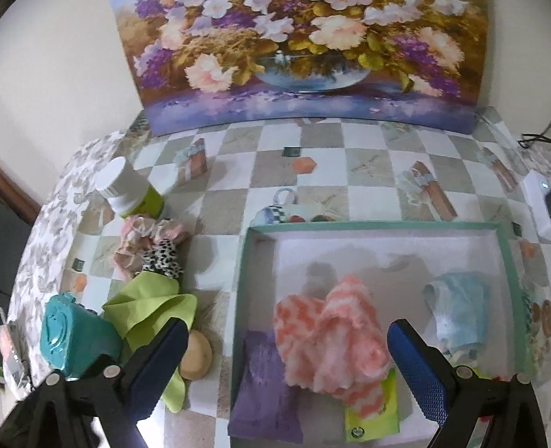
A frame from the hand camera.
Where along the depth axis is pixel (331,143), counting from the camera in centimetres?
roughly 32.4 cm
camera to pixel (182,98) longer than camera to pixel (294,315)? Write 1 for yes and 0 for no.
1
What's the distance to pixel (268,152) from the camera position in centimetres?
roughly 33.5 cm
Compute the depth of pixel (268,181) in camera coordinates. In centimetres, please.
roughly 30.7 cm
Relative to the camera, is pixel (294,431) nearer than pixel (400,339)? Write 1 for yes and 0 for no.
0
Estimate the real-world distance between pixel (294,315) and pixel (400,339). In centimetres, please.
roughly 10.2 cm
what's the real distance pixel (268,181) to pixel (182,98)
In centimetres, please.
roughly 23.1 cm
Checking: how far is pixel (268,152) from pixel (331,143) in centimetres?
roughly 8.9 cm
